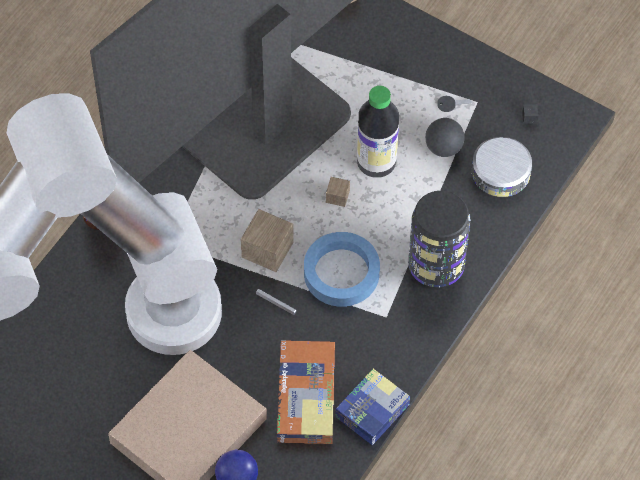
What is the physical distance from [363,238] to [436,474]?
810mm

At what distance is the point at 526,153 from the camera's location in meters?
3.13

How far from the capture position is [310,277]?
304.0 cm

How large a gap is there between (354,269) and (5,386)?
512 millimetres

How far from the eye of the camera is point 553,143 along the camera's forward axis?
3180mm

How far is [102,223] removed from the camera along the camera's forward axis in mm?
2693

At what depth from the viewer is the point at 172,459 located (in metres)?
2.89

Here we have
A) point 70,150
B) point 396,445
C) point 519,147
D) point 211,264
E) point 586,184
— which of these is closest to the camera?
point 70,150

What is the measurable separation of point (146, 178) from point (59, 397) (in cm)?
36.4

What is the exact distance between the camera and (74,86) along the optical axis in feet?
13.62

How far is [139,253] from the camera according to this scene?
2.79 meters

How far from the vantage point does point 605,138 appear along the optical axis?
4098mm

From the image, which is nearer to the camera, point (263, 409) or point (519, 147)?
point (263, 409)

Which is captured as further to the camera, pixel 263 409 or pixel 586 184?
pixel 586 184

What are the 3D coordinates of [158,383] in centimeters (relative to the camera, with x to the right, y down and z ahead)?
(-21.8, 19.4, 294.7)

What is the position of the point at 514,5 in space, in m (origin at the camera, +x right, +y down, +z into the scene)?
(0.378, -0.456, 4.249)

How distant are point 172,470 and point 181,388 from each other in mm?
120

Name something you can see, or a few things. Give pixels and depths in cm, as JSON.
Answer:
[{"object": "block", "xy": [267, 240], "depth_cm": 303.4}]
